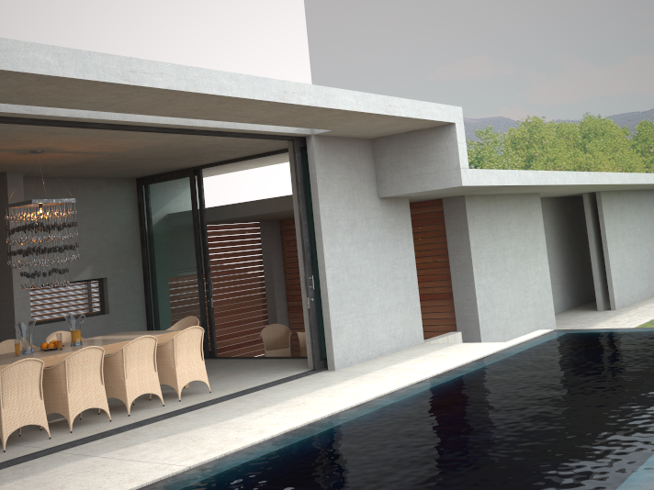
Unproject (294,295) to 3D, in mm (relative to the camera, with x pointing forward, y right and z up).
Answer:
(17720, -689, -1075)

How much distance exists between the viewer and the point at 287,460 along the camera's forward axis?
694cm

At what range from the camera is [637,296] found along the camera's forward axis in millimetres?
21443

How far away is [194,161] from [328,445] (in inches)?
275

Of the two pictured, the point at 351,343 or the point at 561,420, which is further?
the point at 351,343

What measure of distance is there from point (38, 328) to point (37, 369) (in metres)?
4.83

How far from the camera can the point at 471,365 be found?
10.5 meters

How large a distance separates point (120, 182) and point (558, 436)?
10.1 m

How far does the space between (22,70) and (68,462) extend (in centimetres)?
361

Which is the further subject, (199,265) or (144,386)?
(199,265)

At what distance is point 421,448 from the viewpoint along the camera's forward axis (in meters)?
6.81

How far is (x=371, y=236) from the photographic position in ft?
40.2

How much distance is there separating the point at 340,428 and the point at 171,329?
198 inches

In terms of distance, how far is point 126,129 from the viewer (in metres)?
9.19

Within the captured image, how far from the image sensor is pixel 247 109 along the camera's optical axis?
886 cm

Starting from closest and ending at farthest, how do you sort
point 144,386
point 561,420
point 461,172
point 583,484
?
point 583,484, point 561,420, point 144,386, point 461,172

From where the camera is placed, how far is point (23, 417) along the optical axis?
28.3ft

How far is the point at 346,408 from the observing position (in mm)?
8771

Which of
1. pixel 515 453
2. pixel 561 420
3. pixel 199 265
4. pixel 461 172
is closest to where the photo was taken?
pixel 515 453

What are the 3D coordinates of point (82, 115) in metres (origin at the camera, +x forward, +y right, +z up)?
(8.45, -2.52, 1.35)

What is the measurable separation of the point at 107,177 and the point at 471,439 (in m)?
9.44

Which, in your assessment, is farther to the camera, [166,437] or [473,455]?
[166,437]

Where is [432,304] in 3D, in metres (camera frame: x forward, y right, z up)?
(15.47, 1.99, -1.11)
